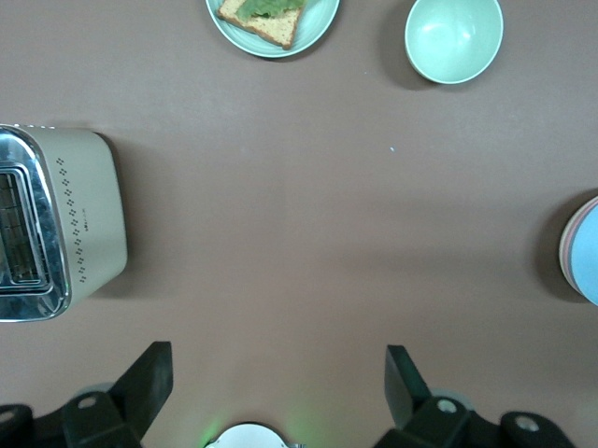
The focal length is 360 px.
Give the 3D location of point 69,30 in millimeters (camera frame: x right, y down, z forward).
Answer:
(-357, -304, 552)

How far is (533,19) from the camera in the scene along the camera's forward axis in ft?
1.77

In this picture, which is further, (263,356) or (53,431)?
(263,356)

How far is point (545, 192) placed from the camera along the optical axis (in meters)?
0.59

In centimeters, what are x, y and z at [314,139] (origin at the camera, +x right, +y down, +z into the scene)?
(2.0, -14.2, 58.2)

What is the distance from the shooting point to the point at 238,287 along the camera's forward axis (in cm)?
64.0

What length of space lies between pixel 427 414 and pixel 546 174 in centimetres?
62.3

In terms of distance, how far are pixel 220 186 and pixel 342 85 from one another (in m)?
0.25

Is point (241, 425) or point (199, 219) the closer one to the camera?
point (199, 219)

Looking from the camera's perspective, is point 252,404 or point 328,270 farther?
point 252,404

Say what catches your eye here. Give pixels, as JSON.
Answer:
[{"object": "blue plate", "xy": [589, 266]}]

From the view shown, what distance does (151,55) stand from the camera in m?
0.56

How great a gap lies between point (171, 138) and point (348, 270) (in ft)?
1.21

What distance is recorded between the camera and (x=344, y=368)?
2.201 ft

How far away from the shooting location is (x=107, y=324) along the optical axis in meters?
0.66

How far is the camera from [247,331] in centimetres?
65.8

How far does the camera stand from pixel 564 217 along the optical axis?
0.60m

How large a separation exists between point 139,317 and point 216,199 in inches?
10.45
